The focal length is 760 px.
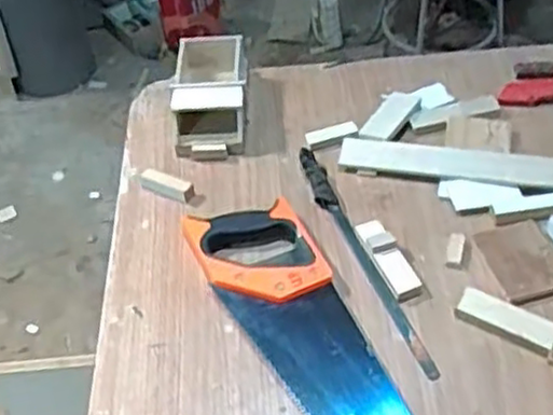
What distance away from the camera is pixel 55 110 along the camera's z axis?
2267mm

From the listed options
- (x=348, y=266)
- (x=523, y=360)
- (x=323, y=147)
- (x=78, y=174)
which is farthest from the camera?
(x=78, y=174)

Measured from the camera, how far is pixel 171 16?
87.31 inches

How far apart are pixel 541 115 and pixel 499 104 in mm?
52

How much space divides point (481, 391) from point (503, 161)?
287 mm

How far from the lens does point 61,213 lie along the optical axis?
195.1 centimetres

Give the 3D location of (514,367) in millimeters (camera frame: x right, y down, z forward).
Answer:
(219, 147, 710)

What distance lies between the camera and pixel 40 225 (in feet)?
6.31

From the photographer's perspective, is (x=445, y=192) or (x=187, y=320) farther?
(x=445, y=192)

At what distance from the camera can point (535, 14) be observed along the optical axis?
257.7 cm

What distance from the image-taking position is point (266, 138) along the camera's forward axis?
3.099ft

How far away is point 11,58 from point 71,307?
3.096 ft

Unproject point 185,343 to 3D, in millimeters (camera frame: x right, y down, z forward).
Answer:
(-91, 136, 762)

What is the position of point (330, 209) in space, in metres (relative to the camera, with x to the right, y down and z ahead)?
(0.060, 0.002, 0.853)

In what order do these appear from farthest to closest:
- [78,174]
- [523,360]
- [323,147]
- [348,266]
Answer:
[78,174]
[323,147]
[348,266]
[523,360]

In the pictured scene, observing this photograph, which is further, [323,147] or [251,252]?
[323,147]

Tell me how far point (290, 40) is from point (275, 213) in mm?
1601

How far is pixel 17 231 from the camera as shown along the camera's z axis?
1.92 m

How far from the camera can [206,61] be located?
1.00 metres

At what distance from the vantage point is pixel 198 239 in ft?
2.69

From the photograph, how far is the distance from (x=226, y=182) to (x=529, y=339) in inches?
14.83

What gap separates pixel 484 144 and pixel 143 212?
40.8 cm

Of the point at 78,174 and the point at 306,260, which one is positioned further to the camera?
the point at 78,174
